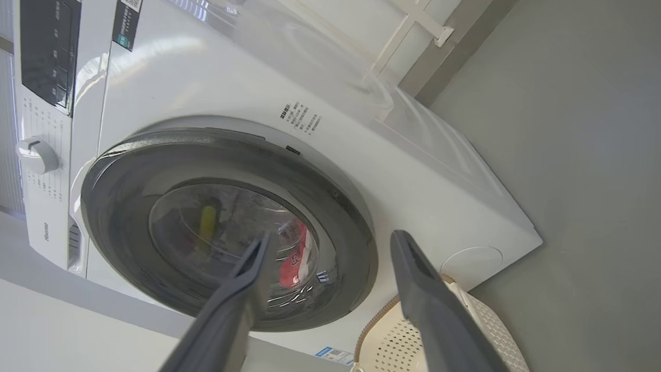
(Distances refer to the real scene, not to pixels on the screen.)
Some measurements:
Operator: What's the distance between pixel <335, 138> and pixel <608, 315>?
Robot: 42.4 cm
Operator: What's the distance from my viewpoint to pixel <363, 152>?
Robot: 36.7 cm
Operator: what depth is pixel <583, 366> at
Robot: 35.8 cm
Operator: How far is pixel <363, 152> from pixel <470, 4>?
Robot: 90.8 cm
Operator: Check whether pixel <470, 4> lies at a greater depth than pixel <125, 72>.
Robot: yep
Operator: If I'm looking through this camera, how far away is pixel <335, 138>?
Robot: 35.7 cm
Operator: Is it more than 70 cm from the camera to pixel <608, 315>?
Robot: nope
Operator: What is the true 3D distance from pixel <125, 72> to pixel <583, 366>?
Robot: 67.6 cm
